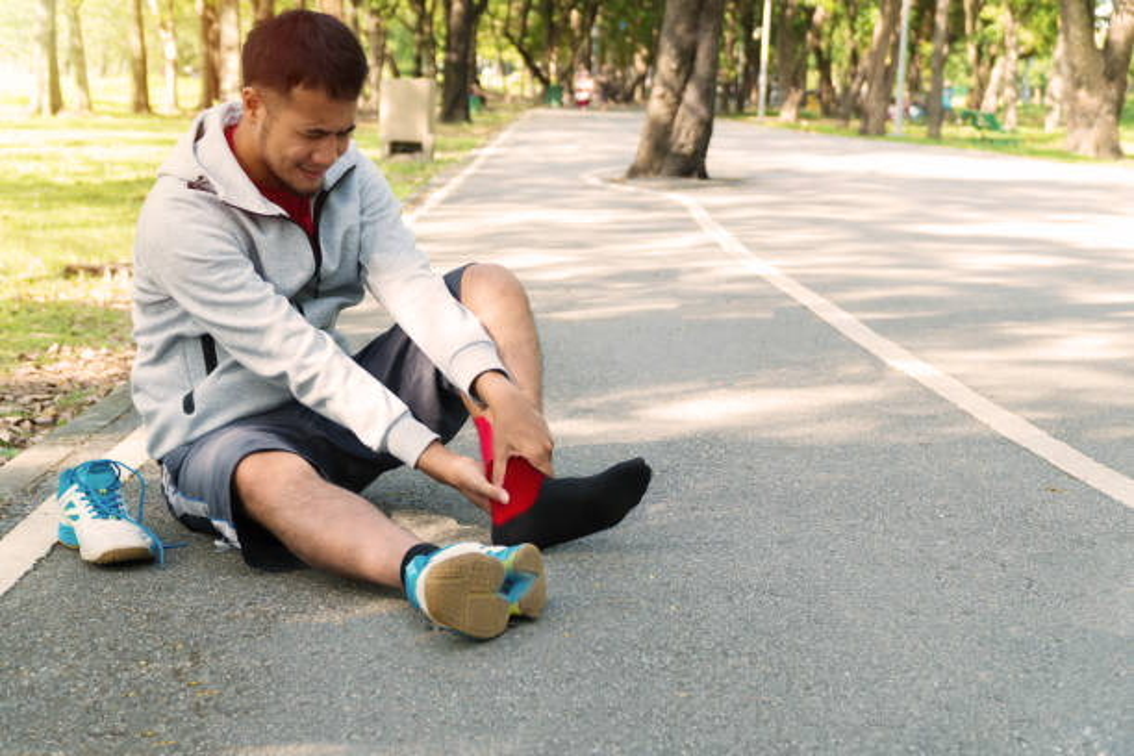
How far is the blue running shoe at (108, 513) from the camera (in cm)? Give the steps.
Edges: (58, 540), (160, 541)
True size parallel to the image plane: about 28.1 cm
Apparent size = sqrt((160 - 58)^2 + (541 - 540)^2) = 102 px
Focal length: about 1400 px
Depth = focal length * true size / apparent size = 1400 * 28.1 / 102 = 385.7 cm
